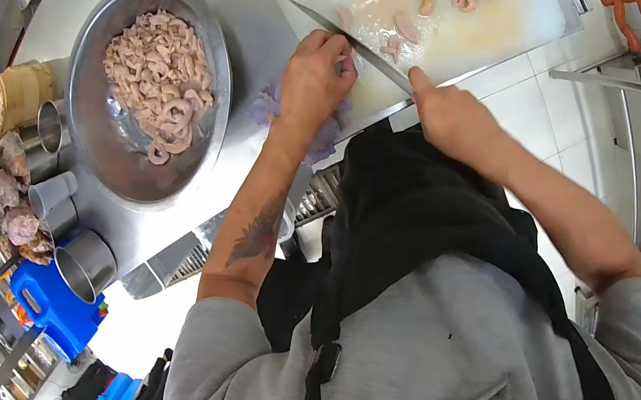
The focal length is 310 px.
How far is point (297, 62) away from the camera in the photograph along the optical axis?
33.6 centimetres

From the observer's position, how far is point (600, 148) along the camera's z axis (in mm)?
1136

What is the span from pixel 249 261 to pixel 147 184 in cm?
30.4

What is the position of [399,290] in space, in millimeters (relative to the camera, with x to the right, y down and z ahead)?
(67, 78, 249)

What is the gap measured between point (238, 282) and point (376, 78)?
336 mm

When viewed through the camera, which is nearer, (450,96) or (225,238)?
(450,96)

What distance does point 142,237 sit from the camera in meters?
0.649

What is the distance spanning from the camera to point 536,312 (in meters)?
0.195

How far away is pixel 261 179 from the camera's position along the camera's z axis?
0.371 meters

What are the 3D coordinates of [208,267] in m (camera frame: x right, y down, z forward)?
(-0.147, 0.086, 0.373)

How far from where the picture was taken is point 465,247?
0.860ft

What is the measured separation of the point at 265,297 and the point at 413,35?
5.238ft

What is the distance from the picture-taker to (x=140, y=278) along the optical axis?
53.23 inches

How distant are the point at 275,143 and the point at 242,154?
0.166 m

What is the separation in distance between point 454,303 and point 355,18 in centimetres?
37.5

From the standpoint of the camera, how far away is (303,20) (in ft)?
1.263

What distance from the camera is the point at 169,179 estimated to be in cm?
52.7

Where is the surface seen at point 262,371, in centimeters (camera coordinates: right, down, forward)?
(-4.5, 12.5, 19.7)

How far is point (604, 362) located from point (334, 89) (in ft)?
1.277
